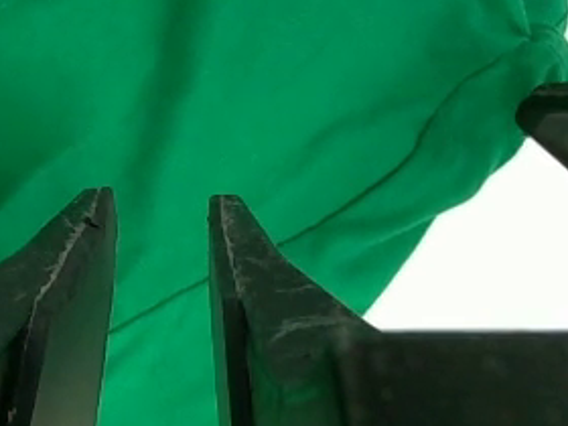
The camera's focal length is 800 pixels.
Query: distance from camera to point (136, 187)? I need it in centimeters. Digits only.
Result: 19
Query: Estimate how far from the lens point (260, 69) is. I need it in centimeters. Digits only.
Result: 20
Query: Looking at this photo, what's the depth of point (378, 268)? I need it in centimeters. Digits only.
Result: 26
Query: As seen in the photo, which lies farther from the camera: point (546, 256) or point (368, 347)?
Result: point (546, 256)
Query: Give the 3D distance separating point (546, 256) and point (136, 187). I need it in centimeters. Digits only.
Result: 25
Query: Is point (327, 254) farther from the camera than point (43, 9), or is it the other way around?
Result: point (327, 254)
